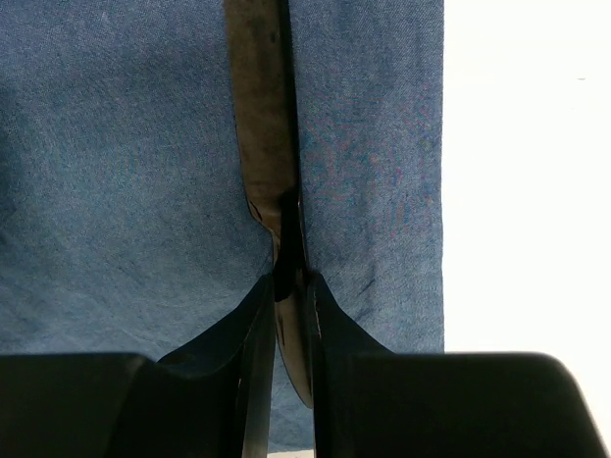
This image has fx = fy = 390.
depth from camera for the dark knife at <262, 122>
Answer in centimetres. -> 11.7
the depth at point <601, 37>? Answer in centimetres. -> 11.4
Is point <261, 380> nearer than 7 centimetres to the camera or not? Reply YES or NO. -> NO.
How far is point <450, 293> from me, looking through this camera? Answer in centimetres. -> 16.1
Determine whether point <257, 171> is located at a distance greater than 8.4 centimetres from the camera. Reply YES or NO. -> YES.
